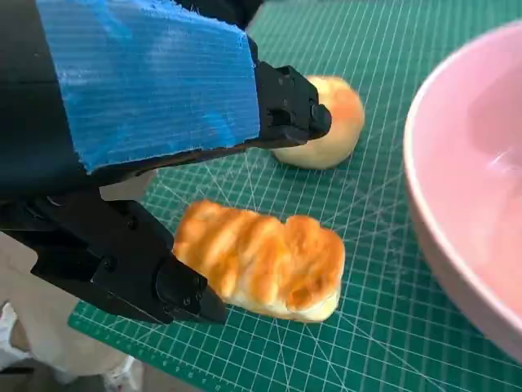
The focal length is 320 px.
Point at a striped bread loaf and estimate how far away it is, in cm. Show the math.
Pixel: (261, 258)
Opposite edges: (250, 311), (265, 215)
Size in the image = sqrt((265 - 250)**2 + (311 - 215)**2) = 97 px
Actual size ~ 5.8 cm
Distance = focal length * actual size / size in the image = 320 * 5.8 / 97 = 19.1 cm
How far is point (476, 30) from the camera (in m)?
0.306
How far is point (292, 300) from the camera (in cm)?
17.0
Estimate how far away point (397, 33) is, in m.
0.327
